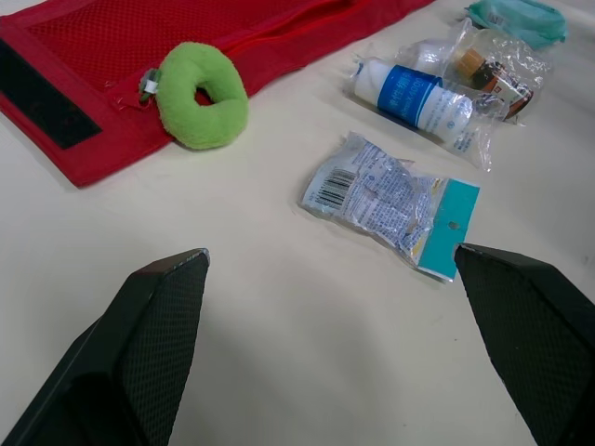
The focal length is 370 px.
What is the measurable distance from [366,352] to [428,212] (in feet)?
0.301

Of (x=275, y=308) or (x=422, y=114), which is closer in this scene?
(x=275, y=308)

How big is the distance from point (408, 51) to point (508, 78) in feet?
0.251

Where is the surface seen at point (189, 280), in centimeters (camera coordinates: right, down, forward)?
(-2.6, 1.3, 8.7)

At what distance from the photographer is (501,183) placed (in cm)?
23.1

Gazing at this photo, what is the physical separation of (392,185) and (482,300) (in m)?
0.126

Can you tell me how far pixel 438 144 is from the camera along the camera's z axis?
245 mm

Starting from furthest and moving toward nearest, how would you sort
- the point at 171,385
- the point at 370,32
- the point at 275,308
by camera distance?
the point at 370,32, the point at 275,308, the point at 171,385

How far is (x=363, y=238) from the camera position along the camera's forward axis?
0.191 meters

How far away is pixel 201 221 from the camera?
17.7 centimetres

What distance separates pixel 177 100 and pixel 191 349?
0.150 m

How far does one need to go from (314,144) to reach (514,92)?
163 millimetres

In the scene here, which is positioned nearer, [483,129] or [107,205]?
[107,205]

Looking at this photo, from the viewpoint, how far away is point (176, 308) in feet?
0.254

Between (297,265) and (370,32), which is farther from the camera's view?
(370,32)

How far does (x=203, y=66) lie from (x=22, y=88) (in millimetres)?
103

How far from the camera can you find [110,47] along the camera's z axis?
23.9 cm

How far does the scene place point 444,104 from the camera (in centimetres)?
23.8

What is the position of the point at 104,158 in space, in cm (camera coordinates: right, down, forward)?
(-9.9, -3.4, 18.5)

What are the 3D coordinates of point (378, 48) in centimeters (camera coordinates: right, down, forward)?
(6.6, -14.7, 30.4)

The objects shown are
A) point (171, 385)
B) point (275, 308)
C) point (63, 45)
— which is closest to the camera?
point (171, 385)

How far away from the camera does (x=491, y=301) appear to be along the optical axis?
0.085m

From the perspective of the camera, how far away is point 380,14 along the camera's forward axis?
0.332 m
